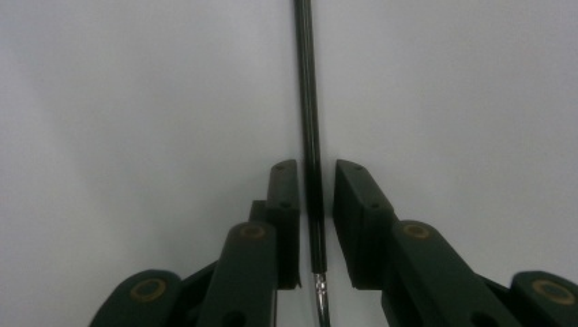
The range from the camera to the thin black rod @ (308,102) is 11.1 cm.
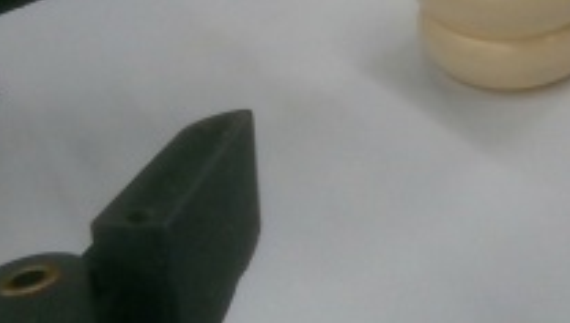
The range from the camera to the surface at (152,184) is 7.9 cm.
